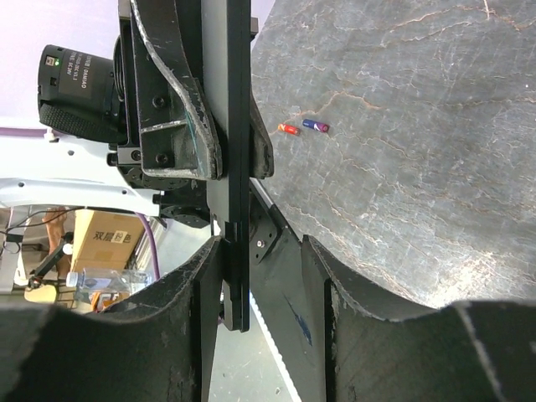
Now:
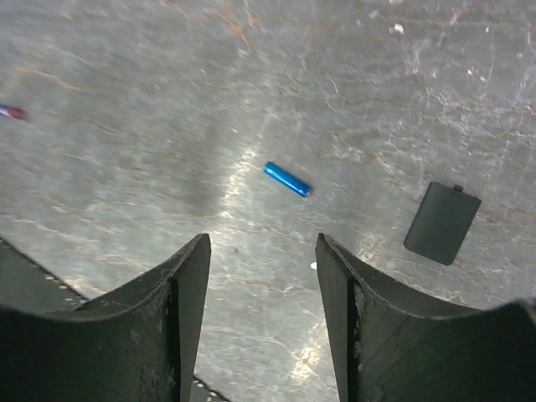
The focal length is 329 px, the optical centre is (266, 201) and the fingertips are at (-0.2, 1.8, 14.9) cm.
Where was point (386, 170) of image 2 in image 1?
out of view
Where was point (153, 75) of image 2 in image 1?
[458, 94]
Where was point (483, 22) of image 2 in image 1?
out of view
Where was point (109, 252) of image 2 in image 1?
[369, 261]
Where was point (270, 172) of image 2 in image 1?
out of view
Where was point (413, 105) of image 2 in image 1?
out of view
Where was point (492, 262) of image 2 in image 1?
out of view
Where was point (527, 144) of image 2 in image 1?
out of view
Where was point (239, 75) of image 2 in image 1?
out of view
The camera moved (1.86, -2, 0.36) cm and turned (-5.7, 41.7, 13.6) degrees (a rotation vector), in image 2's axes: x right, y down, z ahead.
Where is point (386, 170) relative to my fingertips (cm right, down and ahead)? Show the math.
Same point in image 1: out of view, so can't triangulate
Estimated depth ≈ 26.3 cm
Right of the camera = (x - centre x) × depth / focal length = (386 - 266) × 26.3 / 329 = 9.6 cm
Down from the camera = (y - centre y) × depth / focal length = (170 - 201) × 26.3 / 329 = -2.5 cm
From the fingertips = (right, down, depth) - fingertips = (9.6, -2.5, 26.3) - (-0.2, 1.8, 14.9) = (9.8, -4.3, 11.4) cm
Between the fingers? no
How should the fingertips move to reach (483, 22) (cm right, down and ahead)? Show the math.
Same point in image 1: out of view, so can't triangulate
Estimated depth ≈ 24.4 cm
Right of the camera ≈ 16.4 cm
Down from the camera ≈ -13.5 cm
From the fingertips = (right, down, depth) - fingertips = (16.4, -13.5, 24.4) - (-0.2, 1.8, 14.9) = (16.6, -15.3, 9.5) cm
Between the fingers? no
